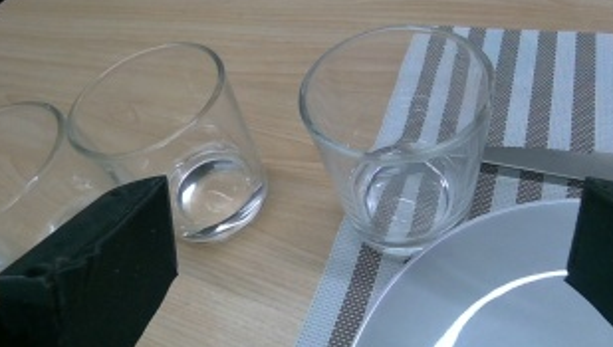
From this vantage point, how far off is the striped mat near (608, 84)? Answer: Somewhere near 239 mm.
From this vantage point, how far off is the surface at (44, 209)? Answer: Somewhere near 182 mm.
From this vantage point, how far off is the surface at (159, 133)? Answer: Somewhere near 241 mm.
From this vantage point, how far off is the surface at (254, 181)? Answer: Somewhere near 233 mm.
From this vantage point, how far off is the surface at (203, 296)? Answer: Somewhere near 223 mm.
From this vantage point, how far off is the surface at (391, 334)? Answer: Somewhere near 176 mm.
